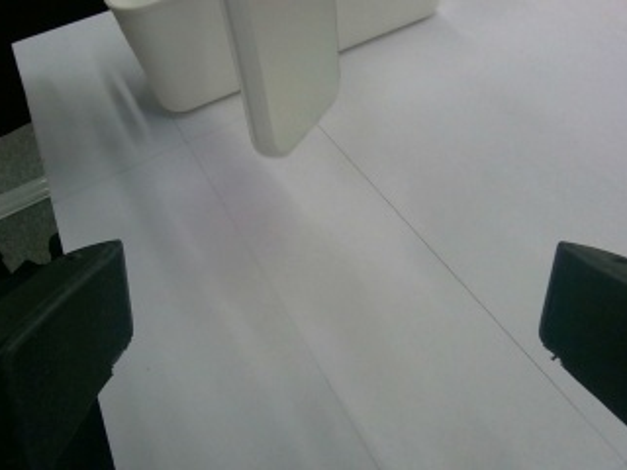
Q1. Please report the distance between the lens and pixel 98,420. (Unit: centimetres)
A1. 21.4 cm

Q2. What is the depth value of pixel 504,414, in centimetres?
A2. 20.1 cm

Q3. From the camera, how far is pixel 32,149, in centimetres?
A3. 159.0 cm

